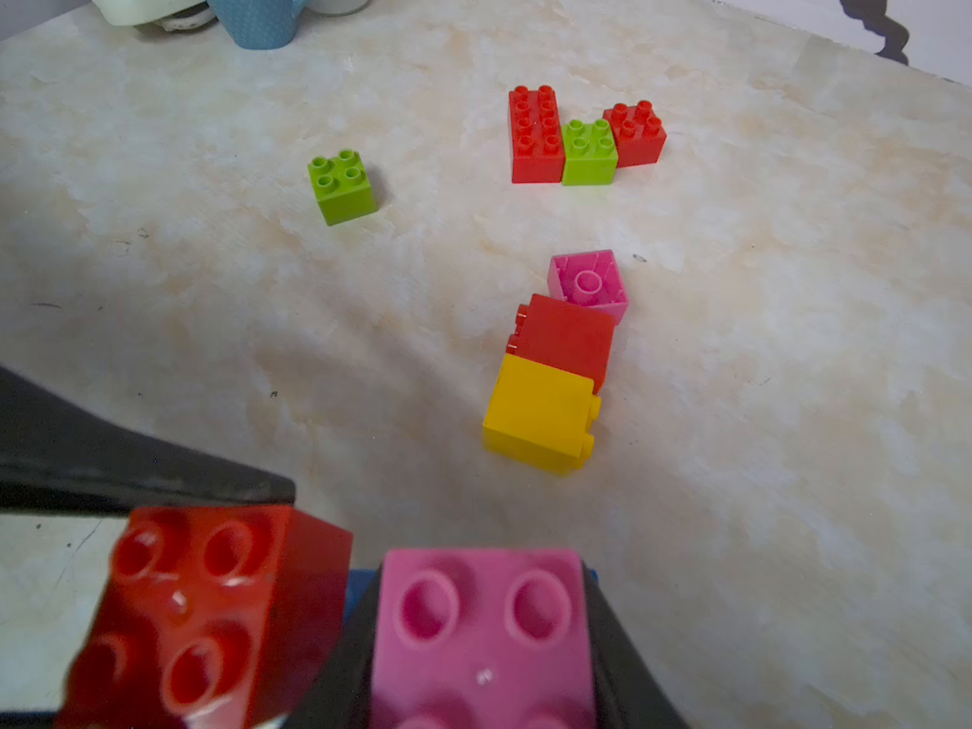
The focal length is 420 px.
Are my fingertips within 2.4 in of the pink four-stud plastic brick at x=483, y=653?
yes

